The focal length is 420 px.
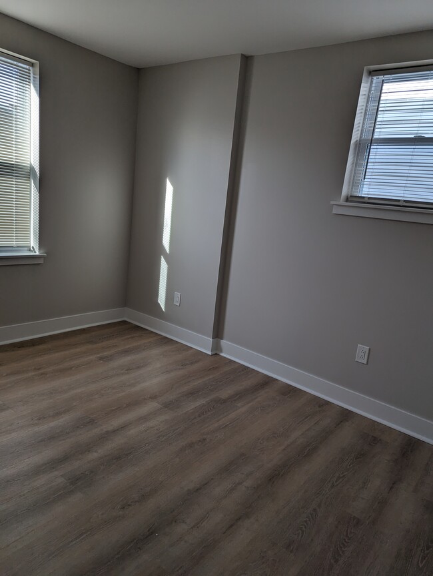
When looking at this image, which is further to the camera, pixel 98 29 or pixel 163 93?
pixel 163 93

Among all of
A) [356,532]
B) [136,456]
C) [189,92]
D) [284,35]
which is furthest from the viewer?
[189,92]

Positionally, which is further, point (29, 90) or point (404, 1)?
point (29, 90)

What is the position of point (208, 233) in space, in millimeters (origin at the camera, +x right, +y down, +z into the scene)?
(-69, -452, 3467)

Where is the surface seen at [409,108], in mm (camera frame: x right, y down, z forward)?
(1169, -1086, 2539)

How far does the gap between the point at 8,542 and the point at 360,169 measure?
8.87ft

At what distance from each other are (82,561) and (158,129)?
3.28 m

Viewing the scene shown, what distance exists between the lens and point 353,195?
2.79m

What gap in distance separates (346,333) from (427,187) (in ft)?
3.42

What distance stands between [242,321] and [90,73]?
7.83 ft

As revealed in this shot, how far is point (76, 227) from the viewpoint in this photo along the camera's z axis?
3.64 metres

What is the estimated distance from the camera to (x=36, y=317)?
11.5 ft

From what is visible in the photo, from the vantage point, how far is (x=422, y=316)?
253 cm

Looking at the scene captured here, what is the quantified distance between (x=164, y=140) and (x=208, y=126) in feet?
1.70

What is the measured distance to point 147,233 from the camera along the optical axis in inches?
156

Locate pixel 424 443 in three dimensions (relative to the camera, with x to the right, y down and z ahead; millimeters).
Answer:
(1248, 933, 2520)

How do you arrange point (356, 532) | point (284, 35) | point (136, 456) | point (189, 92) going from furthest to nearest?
1. point (189, 92)
2. point (284, 35)
3. point (136, 456)
4. point (356, 532)

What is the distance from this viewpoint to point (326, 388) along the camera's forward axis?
9.73 feet

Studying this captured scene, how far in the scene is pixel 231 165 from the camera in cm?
328

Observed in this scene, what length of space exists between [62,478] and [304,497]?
1.11 metres

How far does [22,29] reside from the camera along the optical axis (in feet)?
9.73

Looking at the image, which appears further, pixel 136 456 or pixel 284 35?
pixel 284 35

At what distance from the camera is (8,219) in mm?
3205
